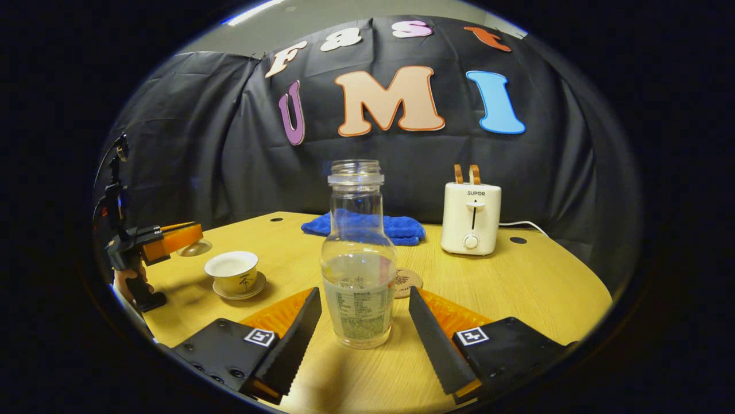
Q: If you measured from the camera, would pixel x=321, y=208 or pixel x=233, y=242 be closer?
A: pixel x=233, y=242
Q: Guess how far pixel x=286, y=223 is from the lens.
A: 69.0 centimeters
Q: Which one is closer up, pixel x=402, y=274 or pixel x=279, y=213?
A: pixel x=402, y=274
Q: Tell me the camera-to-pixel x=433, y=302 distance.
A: 11.6 centimeters
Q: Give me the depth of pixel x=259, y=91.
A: 70.8 centimeters
